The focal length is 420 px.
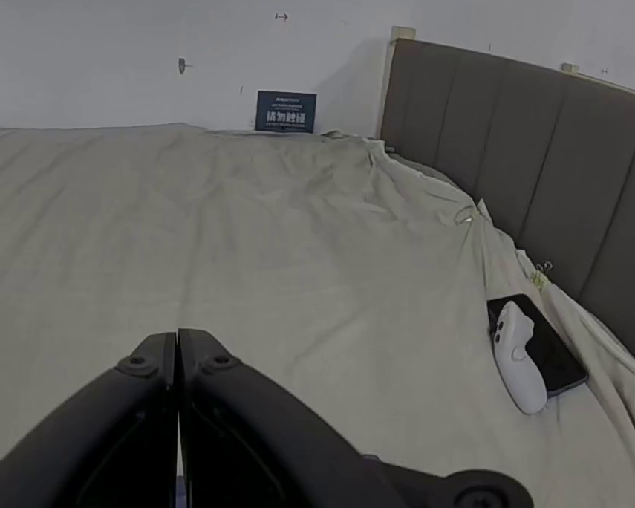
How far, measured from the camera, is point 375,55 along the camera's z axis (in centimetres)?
115.6

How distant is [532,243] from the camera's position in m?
0.636

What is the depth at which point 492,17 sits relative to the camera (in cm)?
120.1

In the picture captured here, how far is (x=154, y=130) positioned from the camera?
1006 mm

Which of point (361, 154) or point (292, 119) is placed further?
point (292, 119)

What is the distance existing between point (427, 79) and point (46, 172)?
85.6 cm

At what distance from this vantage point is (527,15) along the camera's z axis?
48.57 inches

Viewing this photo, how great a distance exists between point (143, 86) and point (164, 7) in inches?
8.92

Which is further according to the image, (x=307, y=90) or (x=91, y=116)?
(x=307, y=90)

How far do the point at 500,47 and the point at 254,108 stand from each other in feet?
2.862

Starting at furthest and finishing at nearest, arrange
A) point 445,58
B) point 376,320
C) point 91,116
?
point 91,116 > point 445,58 > point 376,320

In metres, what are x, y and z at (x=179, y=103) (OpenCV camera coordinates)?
(-0.371, -0.410, 1.059)

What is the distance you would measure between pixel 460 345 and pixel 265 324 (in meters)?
0.226

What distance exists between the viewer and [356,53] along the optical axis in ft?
3.731

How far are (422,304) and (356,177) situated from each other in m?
0.402

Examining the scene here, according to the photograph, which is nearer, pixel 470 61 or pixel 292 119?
pixel 470 61

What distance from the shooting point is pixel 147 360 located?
0.092 m

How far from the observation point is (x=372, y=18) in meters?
1.096

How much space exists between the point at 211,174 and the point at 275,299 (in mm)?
386

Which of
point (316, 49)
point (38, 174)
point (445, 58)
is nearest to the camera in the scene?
point (38, 174)

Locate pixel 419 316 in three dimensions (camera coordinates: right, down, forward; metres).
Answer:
(0.127, 0.079, 0.520)

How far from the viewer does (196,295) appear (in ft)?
1.602

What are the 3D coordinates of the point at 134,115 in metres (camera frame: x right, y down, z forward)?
(-0.499, -0.376, 1.037)
